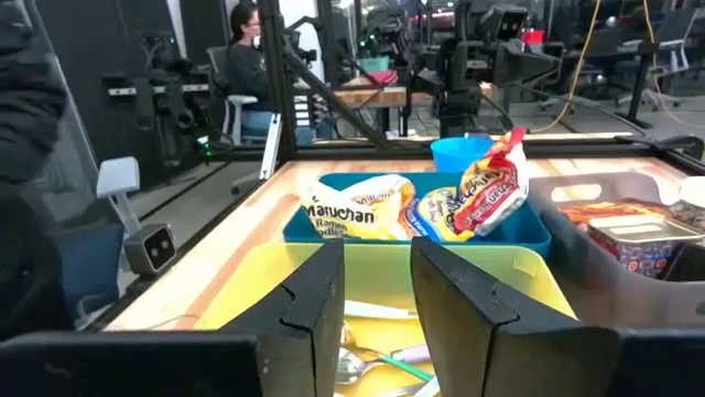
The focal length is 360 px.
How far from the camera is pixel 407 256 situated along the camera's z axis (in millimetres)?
330

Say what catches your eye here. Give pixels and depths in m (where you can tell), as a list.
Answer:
- ramen packet [357, 210]: 0.350 m
- red snack bag [491, 184]: 0.383 m
- person [247, 55]

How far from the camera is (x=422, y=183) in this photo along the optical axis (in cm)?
49.4

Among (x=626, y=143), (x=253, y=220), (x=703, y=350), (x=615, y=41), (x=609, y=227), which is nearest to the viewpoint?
(x=703, y=350)

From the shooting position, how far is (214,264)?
0.435 meters

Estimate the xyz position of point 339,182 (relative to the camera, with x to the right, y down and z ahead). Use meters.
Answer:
(-0.016, -0.023, 0.520)

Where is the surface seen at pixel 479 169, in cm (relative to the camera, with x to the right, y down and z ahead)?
(14.4, -3.2, 39.8)

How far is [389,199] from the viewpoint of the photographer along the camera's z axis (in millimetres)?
362

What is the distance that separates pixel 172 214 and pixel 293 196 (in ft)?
8.031

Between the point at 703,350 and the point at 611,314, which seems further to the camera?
the point at 611,314

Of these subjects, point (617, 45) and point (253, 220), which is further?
point (617, 45)

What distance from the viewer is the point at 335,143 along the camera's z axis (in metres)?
0.870

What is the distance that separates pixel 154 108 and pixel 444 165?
0.593 metres

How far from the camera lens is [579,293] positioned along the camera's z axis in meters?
0.303

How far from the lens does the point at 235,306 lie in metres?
0.309

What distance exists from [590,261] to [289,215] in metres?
0.389

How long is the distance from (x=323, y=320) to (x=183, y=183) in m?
3.630

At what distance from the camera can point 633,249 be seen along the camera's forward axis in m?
0.264
